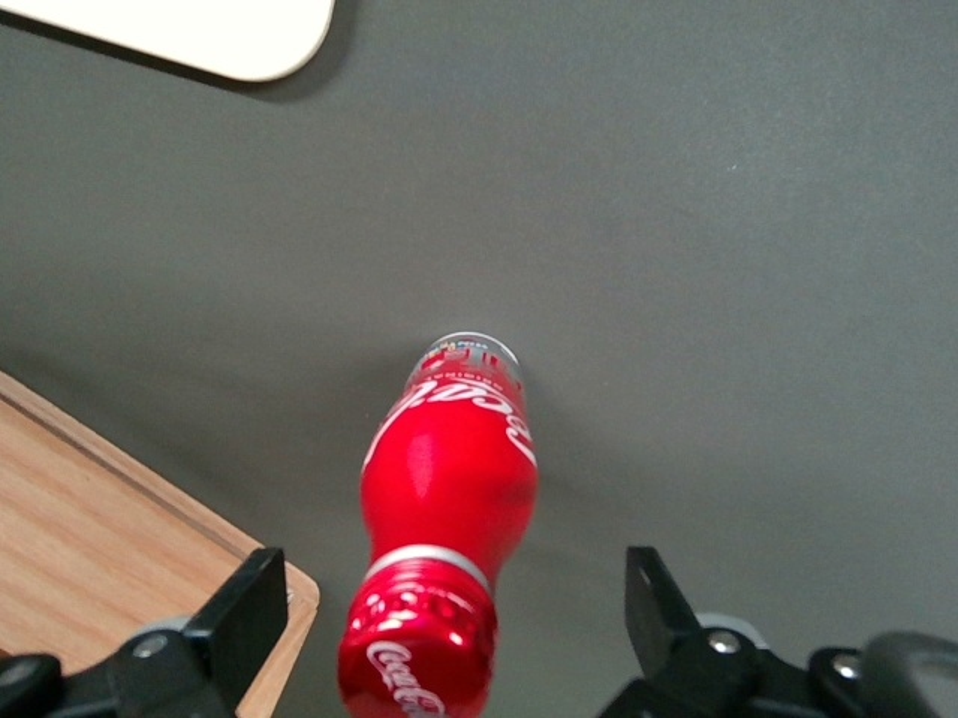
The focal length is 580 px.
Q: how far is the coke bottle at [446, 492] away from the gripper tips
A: About 2.4 cm straight-line.
